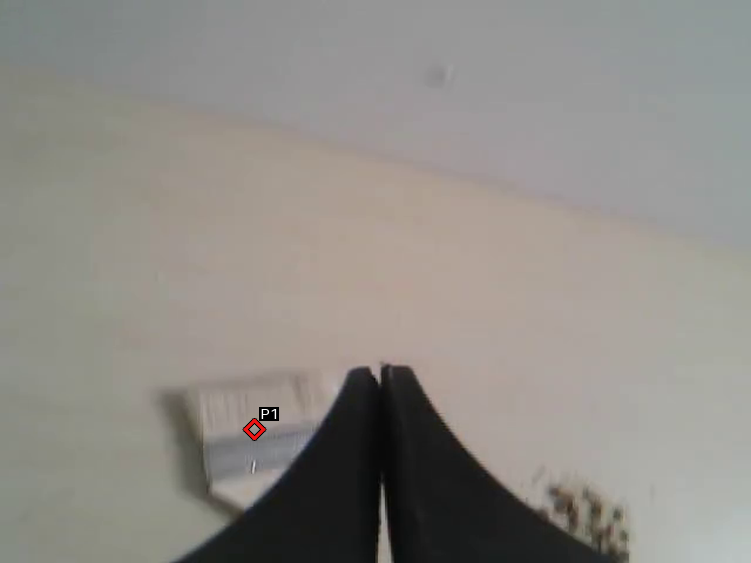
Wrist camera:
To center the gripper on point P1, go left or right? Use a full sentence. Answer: Relative to my fingers, point P1 is on my left.
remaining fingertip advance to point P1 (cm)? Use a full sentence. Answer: The approach-axis offset between the TCP and point P1 is 21.5cm.
